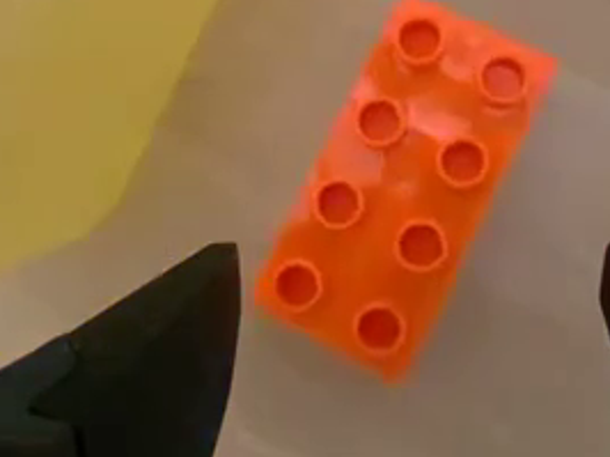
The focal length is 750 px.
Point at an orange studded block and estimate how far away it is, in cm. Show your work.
Location: (402, 182)
Edge pixels: (326, 342), (481, 24)
Apparent size = sqrt((481 - 326)^2 + (342 - 24)^2) = 354 px
Actual size ≈ 6.0 cm
Distance from the camera = focal length * actual size / apparent size = 750 * 6.0 / 354 = 12.7 cm
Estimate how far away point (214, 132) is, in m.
0.156
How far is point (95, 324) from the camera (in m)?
0.077
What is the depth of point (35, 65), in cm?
16.2
